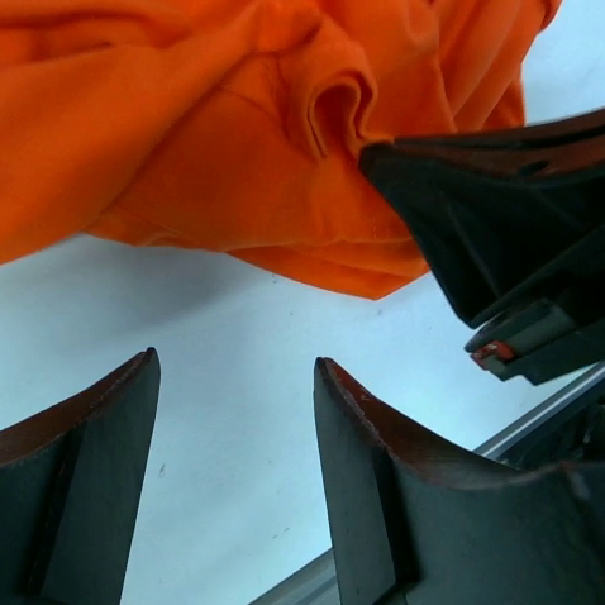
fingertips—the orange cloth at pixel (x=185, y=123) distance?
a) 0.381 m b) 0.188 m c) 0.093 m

c) 0.093 m

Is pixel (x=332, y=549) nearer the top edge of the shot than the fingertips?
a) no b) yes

a) no

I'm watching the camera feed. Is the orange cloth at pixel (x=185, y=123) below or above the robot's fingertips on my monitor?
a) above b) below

a) above

